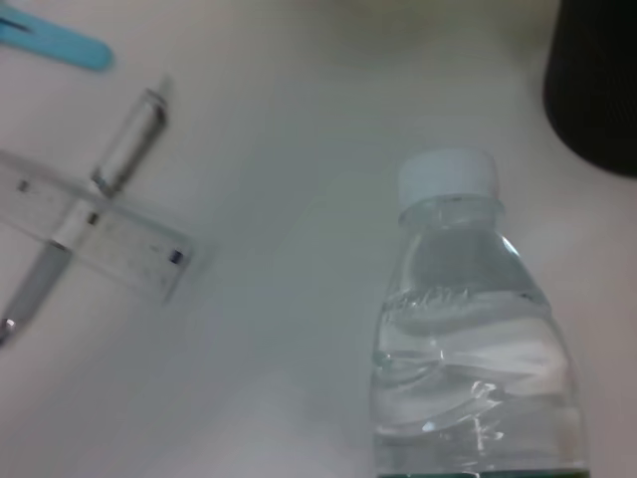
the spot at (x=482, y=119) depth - 25.8cm
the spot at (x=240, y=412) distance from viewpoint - 24.8cm
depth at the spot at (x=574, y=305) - 23.0cm
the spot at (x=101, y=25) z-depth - 32.0cm
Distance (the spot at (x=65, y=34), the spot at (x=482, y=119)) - 21.7cm
